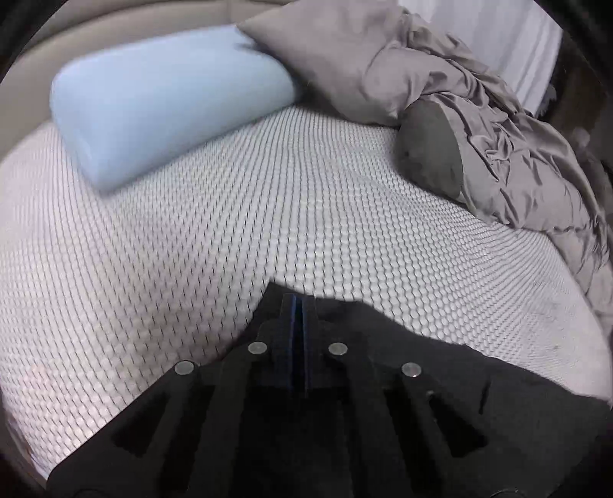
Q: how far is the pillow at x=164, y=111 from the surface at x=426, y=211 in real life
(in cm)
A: 39cm
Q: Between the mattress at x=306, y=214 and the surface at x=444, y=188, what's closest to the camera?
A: Going with the mattress at x=306, y=214.
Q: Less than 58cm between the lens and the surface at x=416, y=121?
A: Yes.
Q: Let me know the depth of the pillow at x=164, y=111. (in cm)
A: Approximately 24cm.
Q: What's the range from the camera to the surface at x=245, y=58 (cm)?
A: Somewhere near 32cm.
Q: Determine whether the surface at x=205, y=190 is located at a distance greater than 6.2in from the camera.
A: Yes.
